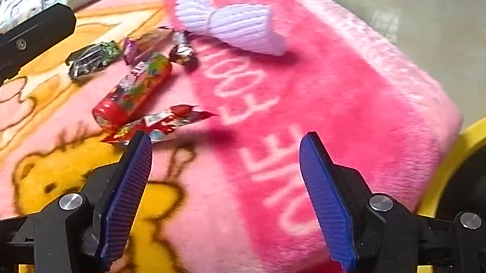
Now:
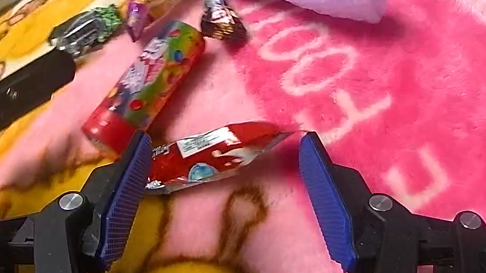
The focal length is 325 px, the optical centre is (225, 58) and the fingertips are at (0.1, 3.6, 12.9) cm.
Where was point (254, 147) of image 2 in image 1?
[181, 118]
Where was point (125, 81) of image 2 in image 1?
[121, 84]
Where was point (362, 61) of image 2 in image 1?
[266, 78]
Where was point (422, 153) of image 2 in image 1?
[291, 128]
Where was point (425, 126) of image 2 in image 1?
[296, 114]
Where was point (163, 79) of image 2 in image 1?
[144, 85]
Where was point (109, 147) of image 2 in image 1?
[109, 122]
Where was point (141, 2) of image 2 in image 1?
[133, 39]
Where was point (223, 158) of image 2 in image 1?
[166, 126]
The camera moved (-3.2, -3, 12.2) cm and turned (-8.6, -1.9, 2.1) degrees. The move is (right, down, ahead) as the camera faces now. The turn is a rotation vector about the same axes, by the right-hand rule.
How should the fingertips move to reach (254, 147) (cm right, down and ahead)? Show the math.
Match in image 1: (181, 118)
Lens distortion: small
Without the rotation = (181, 118) rotated by (8.6, 1.9, -2.1) degrees = (194, 70)
Shift in y = 70 - 147 = -77 px
Pixels from centre = 70 - 58 = 12 px
Depth = (focal length × move down - pixels from centre × move ahead) / shift = (325 × (-3) - 12 × 12.2) / (-77) = (-975 - 146.4) / (-77) = -1121.4 / (-77) = 14.6 cm
Right of the camera = (x - centre x) × depth / focal length = (254 - 225) × 14.6 / 325 = 1.3 cm
Down from the camera = (y - centre y) × depth / focal length = (147 - 58) × 14.6 / 325 = 4.0 cm
From the fingertips = (right, down, depth) - fingertips = (1.3, 4.0, 14.6) - (0.1, 3.6, 12.9) = (1.2, 0.4, 1.7) cm
Would closing now pinch that exact spot? maybe
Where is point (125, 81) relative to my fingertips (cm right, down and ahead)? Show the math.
Match in image 1: (121, 84)
Lens distortion: small
Without the rotation = (121, 84) rotated by (8.6, 1.9, -2.1) degrees = (133, 39)
Shift in y = 39 - 81 = -42 px
Pixels from centre = 39 - 58 = -19 px
Depth = (focal length × move down - pixels from centre × move ahead) / shift = (325 × (-3) - (-19) × 12.2) / (-42) = (-975 - (-231.8)) / (-42) = -743.2 / (-42) = 17.7 cm
Right of the camera ≈ -5.7 cm
Down from the camera ≈ 1.3 cm
From the fingertips = (right, down, depth) - fingertips = (-5.7, 1.3, 17.7) - (0.1, 3.6, 12.9) = (-5.8, -2.3, 4.8) cm
Would closing now pinch that exact spot? no
